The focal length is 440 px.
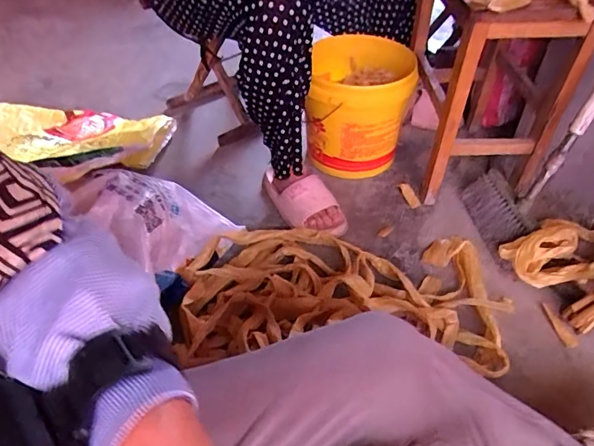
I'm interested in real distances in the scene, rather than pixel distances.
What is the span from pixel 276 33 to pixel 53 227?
515mm

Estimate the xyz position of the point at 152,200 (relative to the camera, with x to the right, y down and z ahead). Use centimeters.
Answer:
(-23.4, -3.7, 72.1)

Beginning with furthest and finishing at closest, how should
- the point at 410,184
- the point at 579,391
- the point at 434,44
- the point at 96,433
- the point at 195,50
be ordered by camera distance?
the point at 434,44 → the point at 195,50 → the point at 410,184 → the point at 579,391 → the point at 96,433

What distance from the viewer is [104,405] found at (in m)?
0.210

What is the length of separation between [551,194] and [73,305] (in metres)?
1.023

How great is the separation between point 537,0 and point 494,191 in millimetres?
358

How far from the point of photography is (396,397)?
13.88 inches

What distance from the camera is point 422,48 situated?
3.385 feet

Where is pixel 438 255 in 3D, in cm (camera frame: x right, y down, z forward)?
(27.1, 6.2, 85.4)

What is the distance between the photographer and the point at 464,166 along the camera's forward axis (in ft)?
3.502

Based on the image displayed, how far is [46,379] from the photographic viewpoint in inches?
9.16

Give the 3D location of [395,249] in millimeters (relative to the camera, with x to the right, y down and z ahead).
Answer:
(195, 52, 879)

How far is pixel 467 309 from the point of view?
0.769 meters

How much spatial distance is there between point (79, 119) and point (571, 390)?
120.6cm

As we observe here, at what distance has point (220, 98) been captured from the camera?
1.196 m

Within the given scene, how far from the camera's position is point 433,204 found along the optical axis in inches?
38.35

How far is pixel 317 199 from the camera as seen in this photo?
91.5cm

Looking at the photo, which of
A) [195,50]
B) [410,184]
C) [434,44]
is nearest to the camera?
[410,184]

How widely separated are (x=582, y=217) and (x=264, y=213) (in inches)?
26.30

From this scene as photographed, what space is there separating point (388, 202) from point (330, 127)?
0.211 m

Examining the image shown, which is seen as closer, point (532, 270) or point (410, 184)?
point (532, 270)
